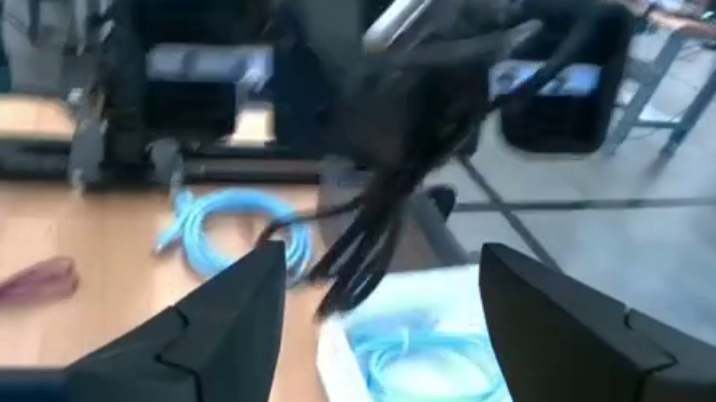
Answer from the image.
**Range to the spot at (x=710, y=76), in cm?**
322.6 cm.

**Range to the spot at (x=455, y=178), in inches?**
99.9 in.

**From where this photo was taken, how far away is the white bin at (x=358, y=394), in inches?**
15.7 in.

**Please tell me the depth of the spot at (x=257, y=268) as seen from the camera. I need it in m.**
0.089 m.

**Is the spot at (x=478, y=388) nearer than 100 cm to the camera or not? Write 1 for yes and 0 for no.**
1

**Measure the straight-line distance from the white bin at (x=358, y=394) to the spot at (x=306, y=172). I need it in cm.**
36.0 cm.

